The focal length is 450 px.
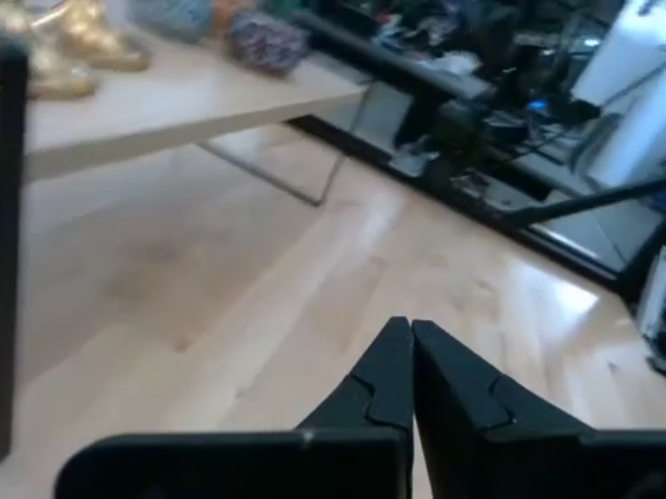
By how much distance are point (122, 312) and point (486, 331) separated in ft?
1.099

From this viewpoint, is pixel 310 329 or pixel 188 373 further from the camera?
pixel 310 329

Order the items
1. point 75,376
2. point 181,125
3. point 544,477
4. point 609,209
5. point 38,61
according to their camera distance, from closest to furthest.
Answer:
point 544,477 → point 38,61 → point 181,125 → point 75,376 → point 609,209

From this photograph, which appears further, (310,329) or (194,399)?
(310,329)

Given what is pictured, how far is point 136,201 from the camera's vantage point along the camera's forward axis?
0.419 metres

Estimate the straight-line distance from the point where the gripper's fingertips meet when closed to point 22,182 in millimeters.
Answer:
127

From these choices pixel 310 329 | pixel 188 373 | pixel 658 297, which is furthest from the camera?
pixel 658 297

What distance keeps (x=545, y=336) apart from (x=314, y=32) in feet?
2.976

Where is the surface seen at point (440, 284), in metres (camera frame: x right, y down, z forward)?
(0.122, 0.040, 0.501)

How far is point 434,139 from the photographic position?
759 millimetres

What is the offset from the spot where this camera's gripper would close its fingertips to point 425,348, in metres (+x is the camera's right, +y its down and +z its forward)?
(0.000, -0.001, -0.022)

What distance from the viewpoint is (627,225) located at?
726 mm

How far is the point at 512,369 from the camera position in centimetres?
41.7

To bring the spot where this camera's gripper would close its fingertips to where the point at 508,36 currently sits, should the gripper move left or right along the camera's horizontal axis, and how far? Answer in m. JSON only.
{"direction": "right", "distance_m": 0.202}

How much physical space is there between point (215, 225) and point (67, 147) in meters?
0.270

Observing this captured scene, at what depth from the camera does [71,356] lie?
0.878 feet

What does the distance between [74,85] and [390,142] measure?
0.743 metres

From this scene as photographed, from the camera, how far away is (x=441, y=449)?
0.076 m

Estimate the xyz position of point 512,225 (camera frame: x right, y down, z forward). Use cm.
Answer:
(30.5, -4.1, 74.2)

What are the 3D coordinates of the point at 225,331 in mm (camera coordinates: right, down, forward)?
(-76, 59, 326)

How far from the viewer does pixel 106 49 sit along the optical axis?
237 millimetres

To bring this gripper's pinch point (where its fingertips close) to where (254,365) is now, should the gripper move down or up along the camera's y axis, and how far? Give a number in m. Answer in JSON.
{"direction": "down", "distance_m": 0.059}

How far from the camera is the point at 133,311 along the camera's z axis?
1.025 ft

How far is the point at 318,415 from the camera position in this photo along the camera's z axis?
0.063 meters

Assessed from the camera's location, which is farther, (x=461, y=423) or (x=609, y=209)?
(x=609, y=209)

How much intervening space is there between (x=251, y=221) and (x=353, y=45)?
768 mm

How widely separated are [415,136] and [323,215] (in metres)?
0.613
